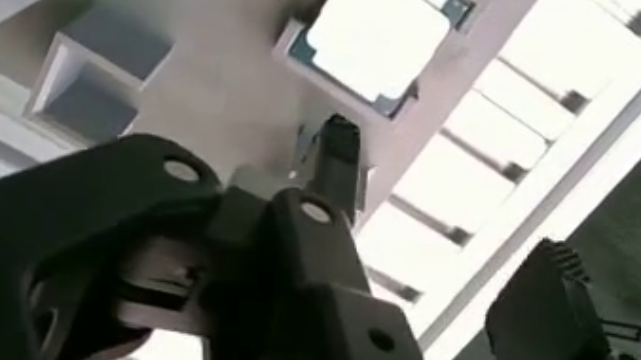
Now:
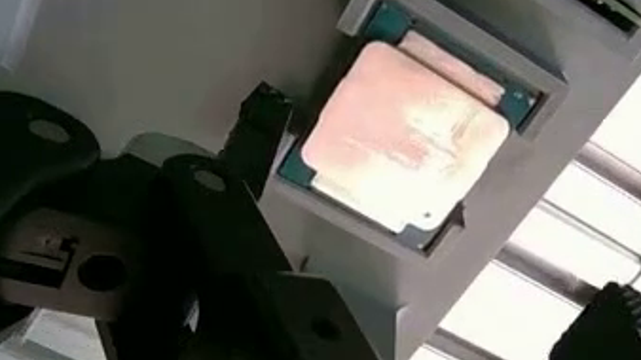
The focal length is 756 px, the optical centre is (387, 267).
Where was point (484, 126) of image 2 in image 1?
[432, 23]
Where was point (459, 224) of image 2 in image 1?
[414, 97]
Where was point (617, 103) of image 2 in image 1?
[526, 16]
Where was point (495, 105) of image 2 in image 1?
[441, 8]
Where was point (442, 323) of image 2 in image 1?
[400, 185]
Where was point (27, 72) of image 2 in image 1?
out of view
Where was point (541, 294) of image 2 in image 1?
[476, 163]
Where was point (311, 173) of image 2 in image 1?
[313, 52]
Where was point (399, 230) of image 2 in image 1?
[373, 99]
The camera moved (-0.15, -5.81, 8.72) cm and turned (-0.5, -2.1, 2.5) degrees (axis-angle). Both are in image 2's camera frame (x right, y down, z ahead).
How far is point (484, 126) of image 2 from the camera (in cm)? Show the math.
Match in image 1: (432, 23)
Lens distortion: small
With the camera's turn undone = (432, 23) rotated by (0.5, 2.1, -2.5) degrees = (449, 13)
Shift in y = 13 - 126 = -113 px
Pixels from centre = 13 - 267 = -254 px
Depth = (focal length * move down - pixels from centre * move ahead) / shift = (756 * (-5.81) - (-254) * 8.72) / (-113) = (-4392.36 - (-2214.88)) / (-113) = -2177.48 / (-113) = 19.3 cm
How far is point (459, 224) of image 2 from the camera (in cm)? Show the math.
Match in image 1: (414, 97)
Lens distortion: small
With the camera's turn undone = (414, 97) rotated by (0.5, 2.1, -2.5) degrees = (434, 88)
Shift in y = 88 - 224 = -136 px
Pixels from centre = 88 - 267 = -179 px
Depth = (focal length * move down - pixels from centre * move ahead) / shift = (756 * (-5.81) - (-179) * 8.72) / (-136) = (-4392.36 - (-1560.88)) / (-136) = -2831.48 / (-136) = 20.8 cm
